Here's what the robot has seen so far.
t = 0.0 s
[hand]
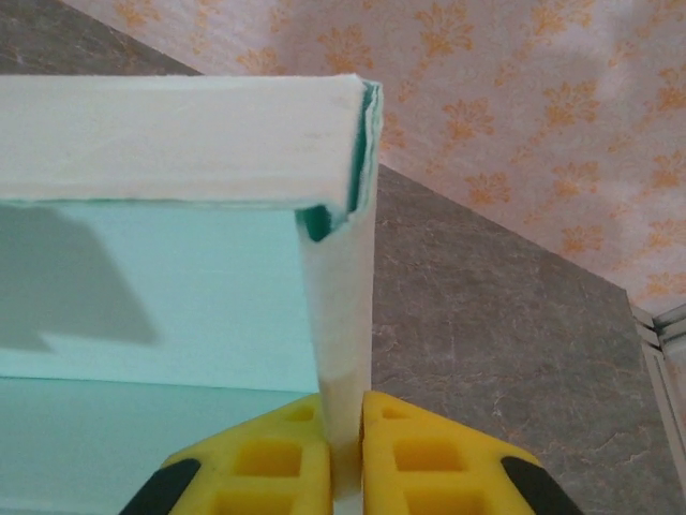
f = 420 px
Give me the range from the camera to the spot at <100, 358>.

14.5 centimetres

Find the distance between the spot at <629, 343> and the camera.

50.6 centimetres

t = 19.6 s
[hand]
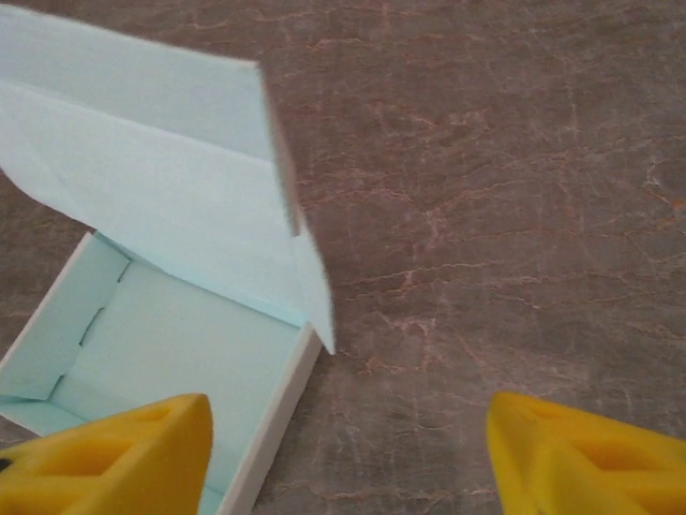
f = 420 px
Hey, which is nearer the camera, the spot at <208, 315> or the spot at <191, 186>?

the spot at <191, 186>

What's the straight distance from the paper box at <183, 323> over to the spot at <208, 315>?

1.6 centimetres

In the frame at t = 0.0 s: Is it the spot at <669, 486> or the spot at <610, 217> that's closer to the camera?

the spot at <669, 486>

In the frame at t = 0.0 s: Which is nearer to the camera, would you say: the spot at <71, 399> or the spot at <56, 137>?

the spot at <56, 137>

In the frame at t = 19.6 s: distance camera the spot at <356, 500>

21.6 centimetres

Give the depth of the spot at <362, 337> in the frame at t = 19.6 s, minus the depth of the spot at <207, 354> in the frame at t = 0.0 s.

10.7 centimetres

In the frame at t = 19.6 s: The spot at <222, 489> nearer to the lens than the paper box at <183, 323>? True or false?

true

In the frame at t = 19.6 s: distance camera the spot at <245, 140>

12.9 centimetres

